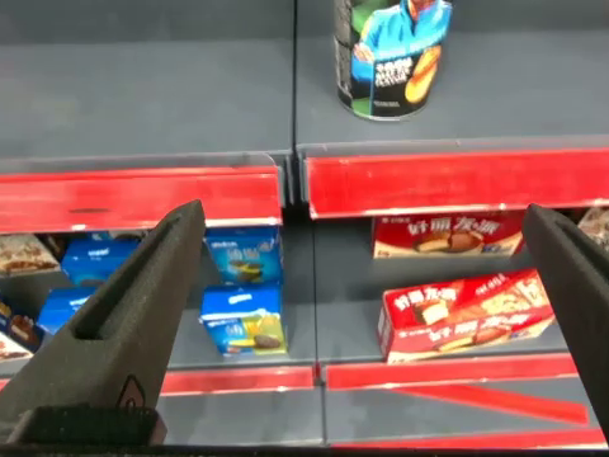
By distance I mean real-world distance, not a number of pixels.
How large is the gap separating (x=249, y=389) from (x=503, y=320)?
352 mm

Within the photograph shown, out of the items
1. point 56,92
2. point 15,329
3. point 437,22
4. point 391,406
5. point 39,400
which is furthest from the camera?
point 391,406

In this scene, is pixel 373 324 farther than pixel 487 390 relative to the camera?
No

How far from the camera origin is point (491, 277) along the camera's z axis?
1.731ft

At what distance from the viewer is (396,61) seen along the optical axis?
0.256m

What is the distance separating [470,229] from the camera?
61.5 centimetres

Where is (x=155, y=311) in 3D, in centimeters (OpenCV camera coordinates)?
(-3.2, 1.8, 9.2)

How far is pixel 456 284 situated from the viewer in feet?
1.719

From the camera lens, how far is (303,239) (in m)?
0.704

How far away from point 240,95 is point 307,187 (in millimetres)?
91

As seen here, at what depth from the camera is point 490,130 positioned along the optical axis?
0.911ft

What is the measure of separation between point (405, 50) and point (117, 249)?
47.1 centimetres

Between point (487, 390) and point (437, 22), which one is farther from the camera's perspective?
point (487, 390)

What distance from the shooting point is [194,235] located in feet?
0.381

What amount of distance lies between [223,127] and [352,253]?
0.425 meters

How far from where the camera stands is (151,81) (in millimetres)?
325

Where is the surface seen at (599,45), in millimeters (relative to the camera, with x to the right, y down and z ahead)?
(248, -155, 328)

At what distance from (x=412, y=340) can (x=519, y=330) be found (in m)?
0.160

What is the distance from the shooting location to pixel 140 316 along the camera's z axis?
8.5 centimetres

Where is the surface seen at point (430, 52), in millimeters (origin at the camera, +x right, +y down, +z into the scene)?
(79, -111, 254)

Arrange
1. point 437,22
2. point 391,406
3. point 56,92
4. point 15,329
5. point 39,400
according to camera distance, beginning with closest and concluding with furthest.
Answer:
point 39,400
point 437,22
point 56,92
point 15,329
point 391,406

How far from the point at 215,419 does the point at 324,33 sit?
69.8cm

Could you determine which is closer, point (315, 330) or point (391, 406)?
point (315, 330)
